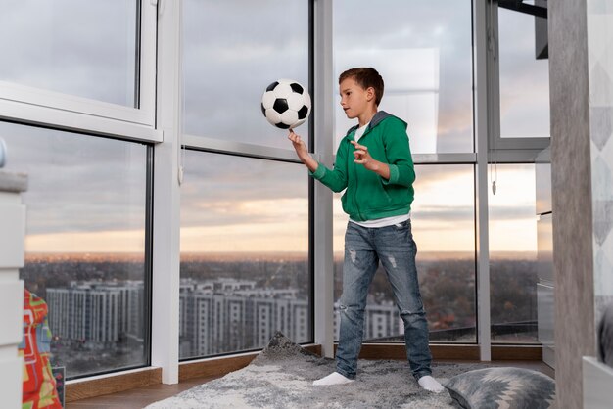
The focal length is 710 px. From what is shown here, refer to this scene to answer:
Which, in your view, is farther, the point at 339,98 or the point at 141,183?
the point at 339,98

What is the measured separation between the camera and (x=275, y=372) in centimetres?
273

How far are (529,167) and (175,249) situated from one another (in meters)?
1.73

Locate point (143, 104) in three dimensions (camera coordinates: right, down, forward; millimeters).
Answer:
(-608, -375, 2666)

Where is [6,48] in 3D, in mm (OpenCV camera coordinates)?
(-920, -479, 2189)

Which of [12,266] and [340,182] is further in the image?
[340,182]

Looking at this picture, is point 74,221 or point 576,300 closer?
point 576,300

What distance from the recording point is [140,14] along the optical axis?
270 cm

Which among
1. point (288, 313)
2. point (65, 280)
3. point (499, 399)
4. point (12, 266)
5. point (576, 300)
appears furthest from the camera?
point (288, 313)

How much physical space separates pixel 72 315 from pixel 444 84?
201 centimetres

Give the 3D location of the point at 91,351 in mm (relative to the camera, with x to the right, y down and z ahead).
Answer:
(-745, 511, 2475)

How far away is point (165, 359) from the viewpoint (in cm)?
265

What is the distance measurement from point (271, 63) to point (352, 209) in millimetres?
900

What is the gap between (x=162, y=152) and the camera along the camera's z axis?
2.70 metres

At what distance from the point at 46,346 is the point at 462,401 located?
3.93 feet

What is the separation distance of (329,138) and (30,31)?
4.82ft

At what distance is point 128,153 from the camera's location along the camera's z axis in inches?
103

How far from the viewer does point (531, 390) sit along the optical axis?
1.98 meters

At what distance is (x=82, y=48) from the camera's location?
2.44m

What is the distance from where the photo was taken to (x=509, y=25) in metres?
3.42

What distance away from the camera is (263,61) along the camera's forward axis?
10.4 feet

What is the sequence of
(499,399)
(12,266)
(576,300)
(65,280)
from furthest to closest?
(65,280) > (499,399) > (576,300) > (12,266)

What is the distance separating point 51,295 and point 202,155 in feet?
2.79
